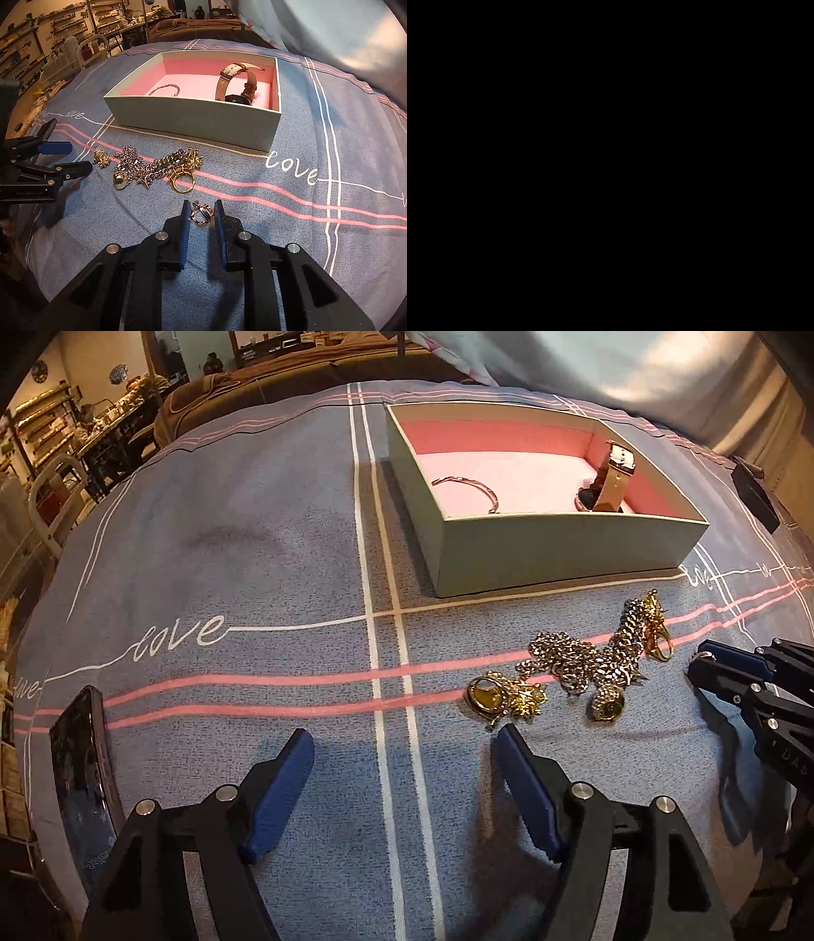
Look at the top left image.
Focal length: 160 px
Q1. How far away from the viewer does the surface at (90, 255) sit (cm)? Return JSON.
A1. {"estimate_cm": 10.1}

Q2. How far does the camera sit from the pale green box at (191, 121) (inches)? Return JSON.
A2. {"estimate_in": 6.0}

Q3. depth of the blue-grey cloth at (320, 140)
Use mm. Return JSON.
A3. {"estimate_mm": 163}

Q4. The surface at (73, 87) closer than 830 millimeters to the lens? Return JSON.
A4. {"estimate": true}

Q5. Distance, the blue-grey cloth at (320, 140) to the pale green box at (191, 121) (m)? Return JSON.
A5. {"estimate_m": 0.160}

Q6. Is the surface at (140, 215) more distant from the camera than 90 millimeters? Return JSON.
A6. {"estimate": true}

